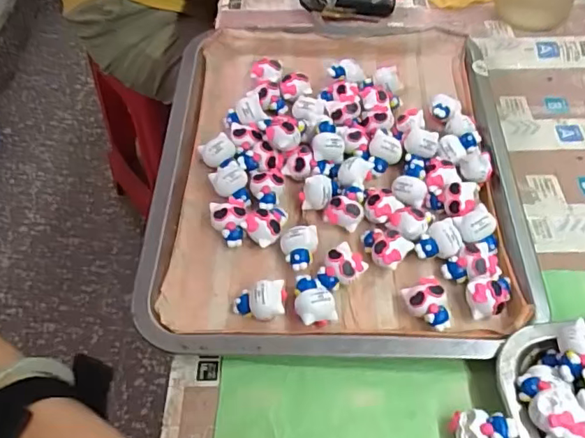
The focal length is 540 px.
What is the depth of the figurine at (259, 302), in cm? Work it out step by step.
Opposite edges: (233, 300), (285, 300)
True size ≈ 3.3 cm
Size in pixels = 285 - 233 = 52 px
Distance = focal length · true size / size in pixels = 540 · 3.3 / 52 = 34.3 cm
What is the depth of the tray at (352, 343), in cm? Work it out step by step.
Opposite edges: (208, 31), (482, 357)
True size ≈ 32.4 cm
Size in pixels = √((482 - 208)² + (357 - 31)²) = 426 px
Distance = focal length · true size / size in pixels = 540 · 32.4 / 426 = 41.1 cm
